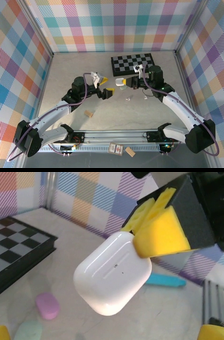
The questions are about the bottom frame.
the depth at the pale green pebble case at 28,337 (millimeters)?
It's roughly 299 millimeters from the lens.
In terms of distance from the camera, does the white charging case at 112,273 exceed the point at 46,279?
no
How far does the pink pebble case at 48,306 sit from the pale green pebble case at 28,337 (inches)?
roughly 3.0 inches
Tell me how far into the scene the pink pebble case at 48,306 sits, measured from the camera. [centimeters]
Roughly 36.6 centimeters from the viewpoint.
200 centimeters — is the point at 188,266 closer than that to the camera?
yes
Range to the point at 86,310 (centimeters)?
It's 41.8 centimeters away.
